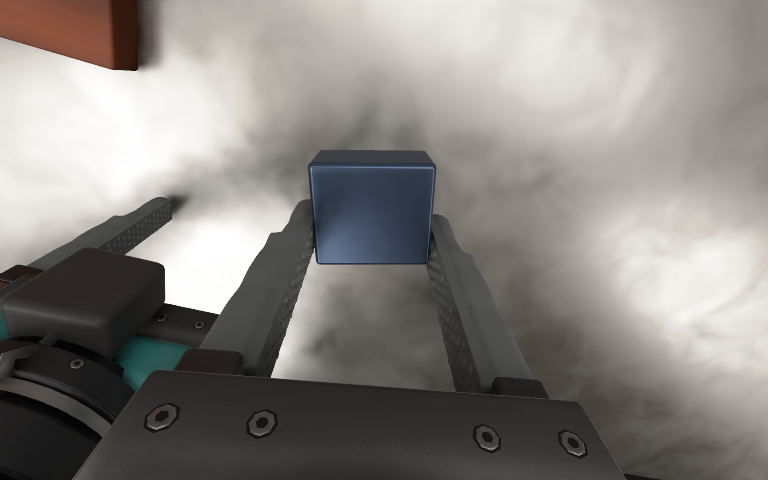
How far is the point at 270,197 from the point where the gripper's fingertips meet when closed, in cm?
11.0

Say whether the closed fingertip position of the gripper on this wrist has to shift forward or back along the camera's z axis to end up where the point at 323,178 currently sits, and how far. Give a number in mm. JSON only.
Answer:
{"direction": "back", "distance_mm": 40}

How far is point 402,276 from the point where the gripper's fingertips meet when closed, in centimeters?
11.5

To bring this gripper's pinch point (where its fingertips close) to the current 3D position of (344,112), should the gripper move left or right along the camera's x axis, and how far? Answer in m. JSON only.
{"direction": "left", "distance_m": 0.020}

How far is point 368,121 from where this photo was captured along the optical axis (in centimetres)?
22.1

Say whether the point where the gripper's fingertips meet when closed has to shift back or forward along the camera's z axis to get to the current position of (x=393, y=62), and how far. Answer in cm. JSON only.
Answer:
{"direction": "forward", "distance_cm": 3.8}

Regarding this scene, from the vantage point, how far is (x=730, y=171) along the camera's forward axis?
242 mm

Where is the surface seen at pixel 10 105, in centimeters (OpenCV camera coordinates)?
(-24.0, -8.6, 21.2)

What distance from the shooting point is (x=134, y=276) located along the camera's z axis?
125 millimetres

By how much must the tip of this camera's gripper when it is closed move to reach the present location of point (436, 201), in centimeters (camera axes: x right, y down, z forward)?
(4.5, -2.0, 7.9)

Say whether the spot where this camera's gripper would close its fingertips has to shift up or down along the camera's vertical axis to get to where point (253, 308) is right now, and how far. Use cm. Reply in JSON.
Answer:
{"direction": "down", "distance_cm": 2.7}

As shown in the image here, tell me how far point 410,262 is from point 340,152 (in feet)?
0.188

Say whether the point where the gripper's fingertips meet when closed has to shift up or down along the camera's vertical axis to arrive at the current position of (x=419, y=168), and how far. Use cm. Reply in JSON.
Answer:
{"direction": "up", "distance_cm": 1.8}

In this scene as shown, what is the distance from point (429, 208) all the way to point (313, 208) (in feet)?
0.154

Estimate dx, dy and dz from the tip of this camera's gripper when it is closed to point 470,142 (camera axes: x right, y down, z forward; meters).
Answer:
(0.066, -0.058, 0.061)

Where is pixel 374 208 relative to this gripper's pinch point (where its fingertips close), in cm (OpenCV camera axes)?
(0.2, -0.4, -3.4)

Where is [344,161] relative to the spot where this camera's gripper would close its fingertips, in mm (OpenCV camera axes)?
(-10, -21, -39)

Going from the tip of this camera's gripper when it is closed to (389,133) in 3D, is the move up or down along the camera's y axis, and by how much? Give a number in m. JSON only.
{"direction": "up", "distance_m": 0.063}

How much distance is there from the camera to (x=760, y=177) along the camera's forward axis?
24.4cm

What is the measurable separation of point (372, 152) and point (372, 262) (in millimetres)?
48
